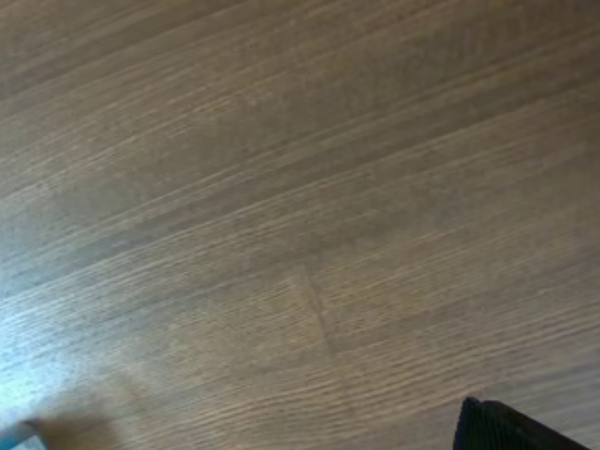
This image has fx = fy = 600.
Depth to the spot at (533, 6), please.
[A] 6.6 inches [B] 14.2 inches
B
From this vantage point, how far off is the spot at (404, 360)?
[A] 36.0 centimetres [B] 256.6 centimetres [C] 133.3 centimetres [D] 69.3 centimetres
A
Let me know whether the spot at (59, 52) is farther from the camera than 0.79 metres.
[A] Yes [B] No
B
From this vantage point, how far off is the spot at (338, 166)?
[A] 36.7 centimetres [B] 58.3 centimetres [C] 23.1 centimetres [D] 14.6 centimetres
A
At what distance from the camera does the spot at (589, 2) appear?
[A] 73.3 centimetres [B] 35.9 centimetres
B
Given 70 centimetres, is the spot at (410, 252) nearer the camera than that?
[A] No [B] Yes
B
